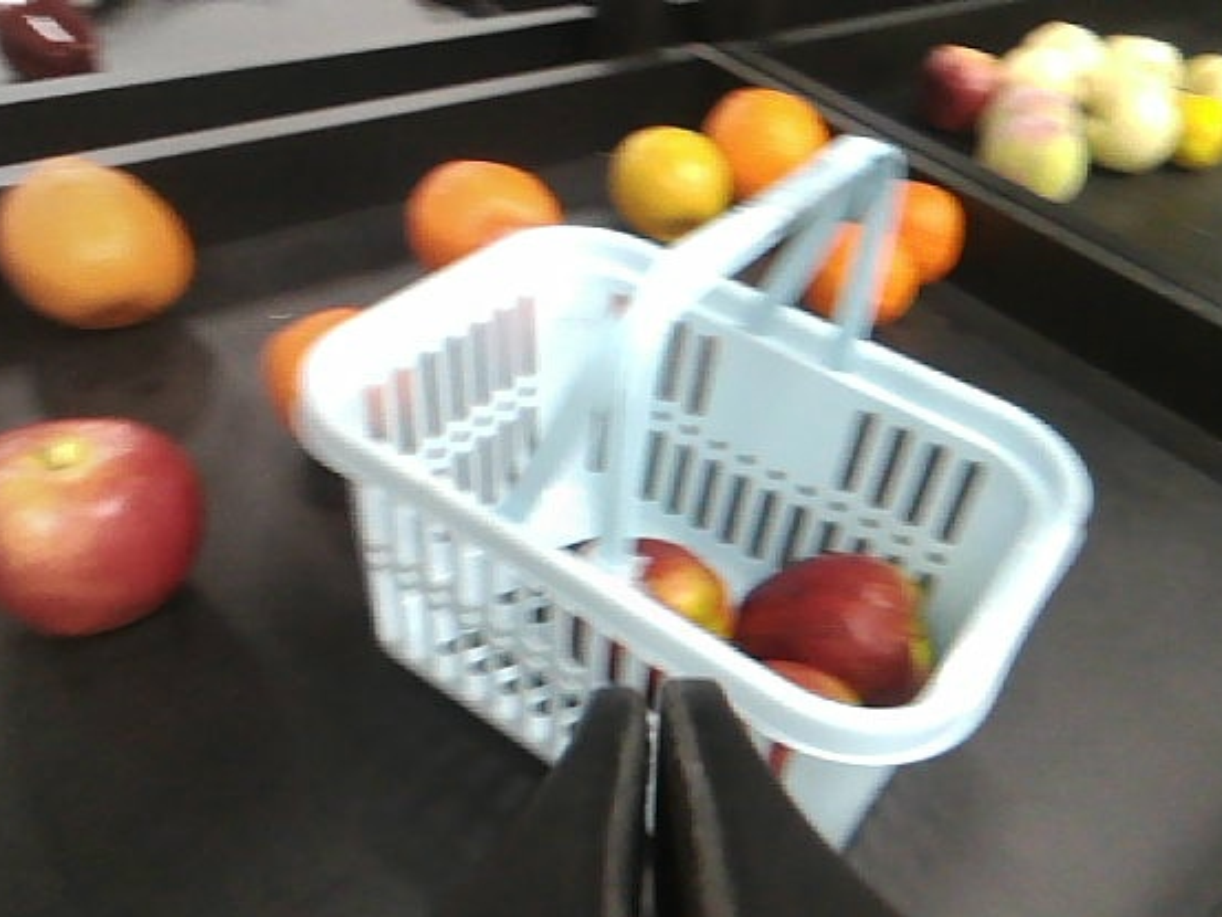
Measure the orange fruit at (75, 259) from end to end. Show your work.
Physical size ≈ 9.6 cm
Edge pixels: (29, 306), (150, 185)
Size in pixels = √((150 - 29)² + (306 - 185)²) = 171 px
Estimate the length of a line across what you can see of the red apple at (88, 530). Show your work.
Physical size ≈ 9.0 cm
Edge pixels: (88, 418), (88, 633)
Size in pixels = 633 - 418 = 215 px
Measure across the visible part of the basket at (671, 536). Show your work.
Physical size ≈ 25.0 cm
Edge pixels: (428, 681), (944, 376)
Size in pixels = √((944 - 428)² + (681 - 376)²) = 599 px
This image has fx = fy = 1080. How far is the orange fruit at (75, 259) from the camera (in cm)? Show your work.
Depth = focal length · physical size / size in pixels = 1080 · 9.6 / 171 = 60.6 cm
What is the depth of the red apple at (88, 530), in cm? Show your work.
Depth = focal length · physical size / size in pixels = 1080 · 9.0 / 215 = 45.2 cm
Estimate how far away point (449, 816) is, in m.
0.433
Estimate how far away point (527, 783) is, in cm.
45.2
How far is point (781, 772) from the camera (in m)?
0.355
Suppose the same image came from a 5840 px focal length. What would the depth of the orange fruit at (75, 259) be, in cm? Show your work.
Depth = focal length · physical size / size in pixels = 5840 · 9.6 / 171 = 327.9 cm
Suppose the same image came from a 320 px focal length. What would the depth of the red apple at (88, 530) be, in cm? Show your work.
Depth = focal length · physical size / size in pixels = 320 · 9.0 / 215 = 13.4 cm
